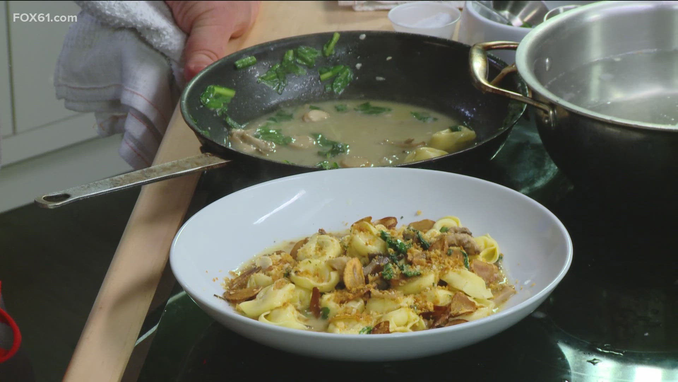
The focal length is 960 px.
Input: Would you say the frying pan handle at (131, 180) is behind the black frying pan, depth-wise, from the camera's view?
Output: no
Input: How far apart are the frying pan handle at (131, 180) and the sliced mushroom at (252, 140) in real space, point to point? Reply in plain English.
Output: 157 millimetres or so.
Input: Which is the more distant of the sliced mushroom at (252, 140) and the white bowl at (348, 205)? Reply in plain English.
Output: The sliced mushroom is more distant.
Input: What's the camera's distance to the spot at (487, 209)? Reply in plain English.
Output: The camera is 647 millimetres from the spot at (487, 209).
Input: From the camera, how far is the spot at (204, 20)? Reply in plain English.
Output: Looks like 954 millimetres.
